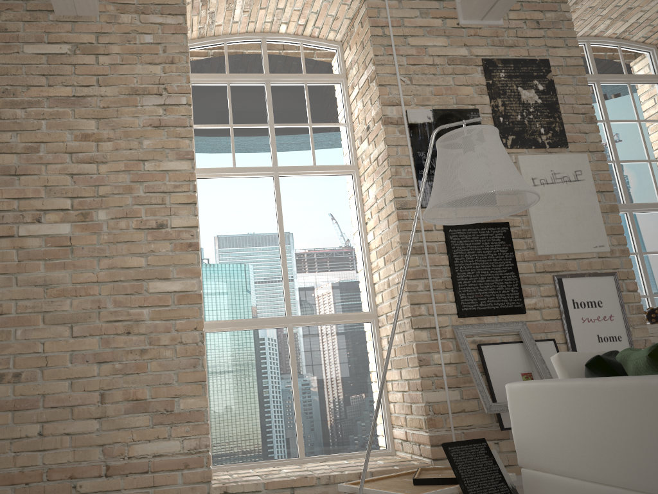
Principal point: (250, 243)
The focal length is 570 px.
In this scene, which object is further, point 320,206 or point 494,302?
point 320,206

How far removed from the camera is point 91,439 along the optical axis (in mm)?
3501

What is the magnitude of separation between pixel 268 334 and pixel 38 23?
9.45 ft

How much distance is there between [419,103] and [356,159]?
0.75m

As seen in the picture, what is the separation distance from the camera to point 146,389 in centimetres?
362

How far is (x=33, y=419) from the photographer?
3.49 metres

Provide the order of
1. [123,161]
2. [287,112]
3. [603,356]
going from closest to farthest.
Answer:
1. [603,356]
2. [123,161]
3. [287,112]

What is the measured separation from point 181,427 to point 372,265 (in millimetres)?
2036

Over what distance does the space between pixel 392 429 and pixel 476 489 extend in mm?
1512

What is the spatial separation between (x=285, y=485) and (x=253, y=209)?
2.15m

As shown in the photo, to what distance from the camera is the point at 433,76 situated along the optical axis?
4494mm

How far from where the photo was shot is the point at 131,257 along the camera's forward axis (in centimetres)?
382

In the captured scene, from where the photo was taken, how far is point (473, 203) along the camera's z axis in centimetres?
253

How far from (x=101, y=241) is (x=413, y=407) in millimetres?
2425

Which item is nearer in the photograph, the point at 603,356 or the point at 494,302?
the point at 603,356

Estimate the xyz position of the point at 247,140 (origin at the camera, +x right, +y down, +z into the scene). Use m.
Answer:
(-0.02, -0.88, 4.90)

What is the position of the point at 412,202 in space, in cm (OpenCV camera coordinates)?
(119, -30, 418)

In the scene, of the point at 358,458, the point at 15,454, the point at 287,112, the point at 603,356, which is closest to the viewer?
the point at 603,356

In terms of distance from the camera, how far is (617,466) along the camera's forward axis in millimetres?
2127

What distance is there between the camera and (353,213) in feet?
15.9

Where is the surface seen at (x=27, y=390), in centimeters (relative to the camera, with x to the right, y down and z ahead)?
(-137, 90, 353)

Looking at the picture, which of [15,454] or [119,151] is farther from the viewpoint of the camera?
[119,151]

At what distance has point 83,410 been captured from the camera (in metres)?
3.54
